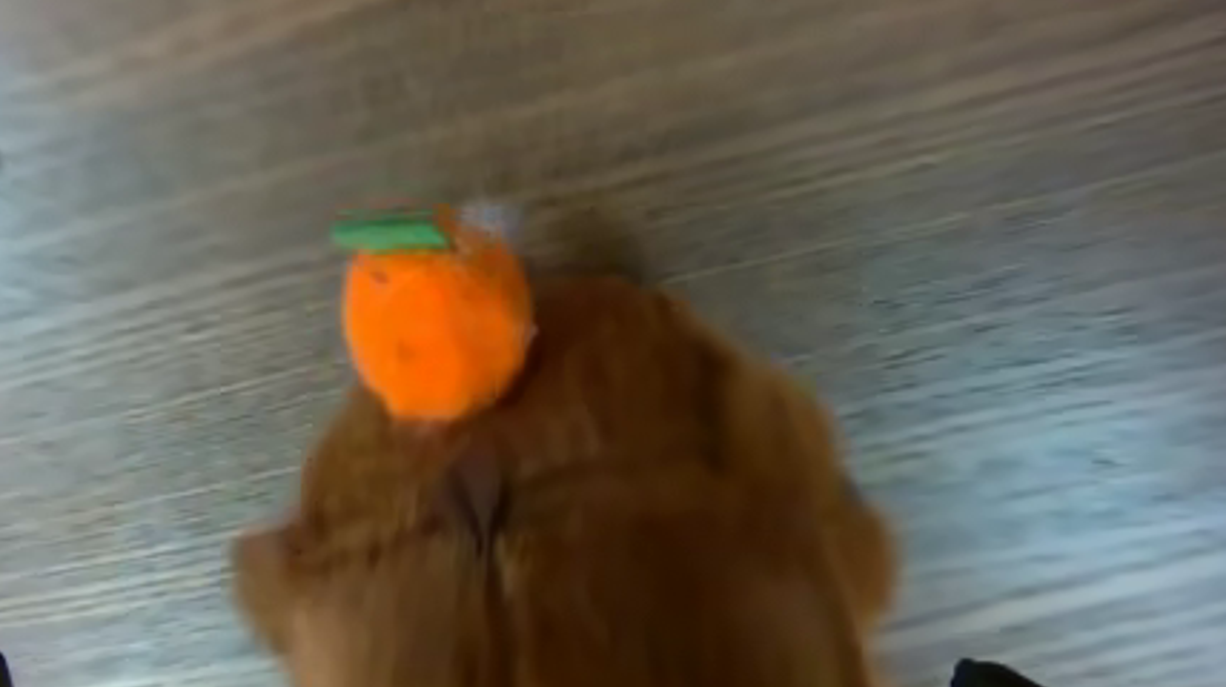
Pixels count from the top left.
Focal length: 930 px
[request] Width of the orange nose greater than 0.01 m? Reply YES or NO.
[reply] YES.
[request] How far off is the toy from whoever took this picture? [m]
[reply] 0.087 m.
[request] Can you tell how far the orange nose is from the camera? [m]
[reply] 0.095 m.
